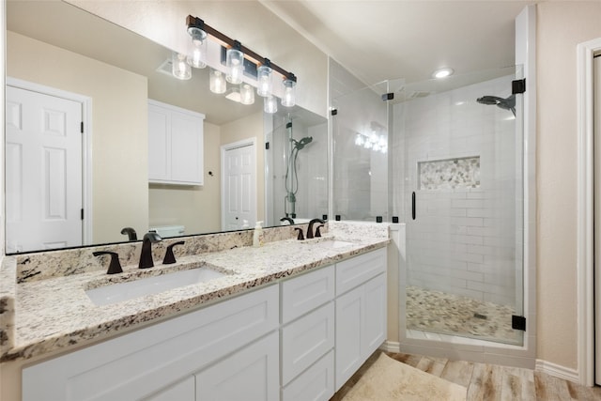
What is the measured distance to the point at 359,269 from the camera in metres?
1.63

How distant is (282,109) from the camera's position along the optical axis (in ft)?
6.50

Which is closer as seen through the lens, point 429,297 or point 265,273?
point 265,273

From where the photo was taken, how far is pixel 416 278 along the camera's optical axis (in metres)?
2.68

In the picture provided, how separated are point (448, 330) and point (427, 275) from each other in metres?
0.82

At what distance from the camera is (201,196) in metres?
1.47

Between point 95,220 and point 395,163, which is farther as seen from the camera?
point 395,163

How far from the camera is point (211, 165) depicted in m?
1.52

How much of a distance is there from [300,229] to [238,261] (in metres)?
0.81

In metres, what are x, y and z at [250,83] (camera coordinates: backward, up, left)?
(-1.73, 0.77, 0.33)

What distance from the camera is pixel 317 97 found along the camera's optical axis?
2334 mm

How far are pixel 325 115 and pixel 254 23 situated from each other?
3.03ft

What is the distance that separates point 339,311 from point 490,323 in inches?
61.5

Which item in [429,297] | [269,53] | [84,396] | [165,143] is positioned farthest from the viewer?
[429,297]

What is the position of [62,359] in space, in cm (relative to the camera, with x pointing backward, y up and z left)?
(-59, -36, 54)

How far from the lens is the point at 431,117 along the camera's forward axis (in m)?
2.83

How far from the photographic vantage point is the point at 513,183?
210cm

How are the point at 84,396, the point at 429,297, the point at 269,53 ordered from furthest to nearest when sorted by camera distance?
the point at 429,297, the point at 269,53, the point at 84,396

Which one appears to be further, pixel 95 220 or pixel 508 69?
pixel 508 69

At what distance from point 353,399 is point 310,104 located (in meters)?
2.12

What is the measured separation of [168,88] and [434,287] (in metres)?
3.03

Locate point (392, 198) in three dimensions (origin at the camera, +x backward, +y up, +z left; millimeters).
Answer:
(-2105, 15, -742)

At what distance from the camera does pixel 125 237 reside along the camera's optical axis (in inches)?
46.9
